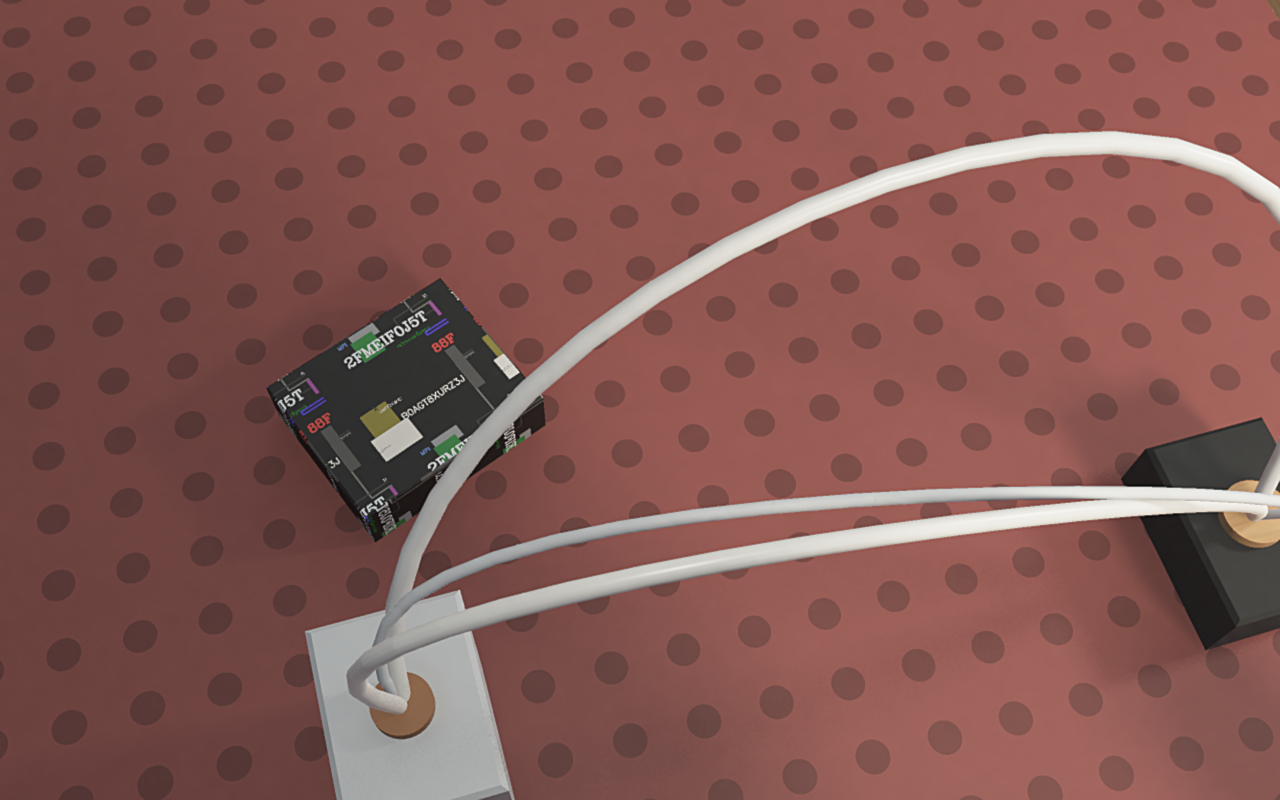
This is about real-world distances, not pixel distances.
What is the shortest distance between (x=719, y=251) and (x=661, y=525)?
0.257 ft

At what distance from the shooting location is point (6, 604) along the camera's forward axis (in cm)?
55.2

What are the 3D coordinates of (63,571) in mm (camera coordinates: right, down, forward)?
(-235, 70, 558)

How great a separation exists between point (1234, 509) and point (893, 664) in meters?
0.15

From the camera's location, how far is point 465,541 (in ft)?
1.86

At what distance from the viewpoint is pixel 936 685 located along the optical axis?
544 millimetres

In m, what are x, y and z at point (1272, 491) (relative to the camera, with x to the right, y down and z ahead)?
(0.244, 0.035, 0.529)

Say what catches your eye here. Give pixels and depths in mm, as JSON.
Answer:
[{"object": "box", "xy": [401, 405], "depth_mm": 566}]

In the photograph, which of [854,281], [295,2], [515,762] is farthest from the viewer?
[295,2]

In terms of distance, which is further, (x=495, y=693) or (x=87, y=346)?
(x=87, y=346)

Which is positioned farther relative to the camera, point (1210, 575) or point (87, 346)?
point (87, 346)

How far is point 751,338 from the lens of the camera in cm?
61.5

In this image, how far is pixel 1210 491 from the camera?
424 mm

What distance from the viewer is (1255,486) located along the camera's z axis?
544 millimetres

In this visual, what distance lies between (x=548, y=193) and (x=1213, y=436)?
0.31m

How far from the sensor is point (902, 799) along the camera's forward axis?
1.718ft

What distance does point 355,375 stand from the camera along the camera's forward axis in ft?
1.88
